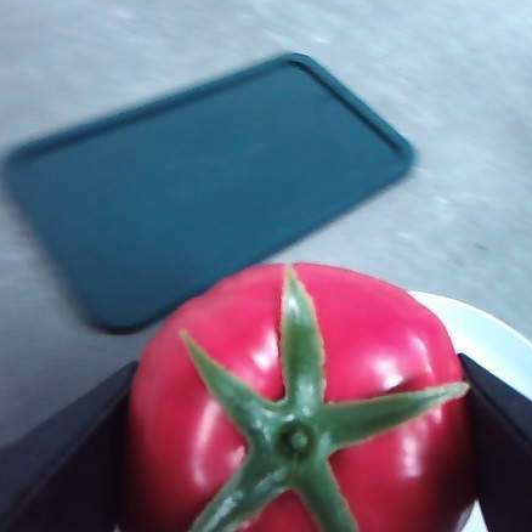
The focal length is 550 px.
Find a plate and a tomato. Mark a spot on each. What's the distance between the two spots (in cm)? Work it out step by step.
Plate: at (481, 337), depth ≈ 33.0 cm
Tomato: at (403, 471), depth ≈ 9.0 cm
Offset in the image plane ≈ 9.3 cm
Depth offset = 33.0 - 9.0 = 24.0 cm
Total distance = sqrt(offset in the image plane^2 + depth offset^2) = sqrt(9.3^2 + 24.0^2) = 25.7 cm
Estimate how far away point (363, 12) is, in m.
0.558
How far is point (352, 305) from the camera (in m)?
0.104
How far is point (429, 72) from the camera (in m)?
0.513
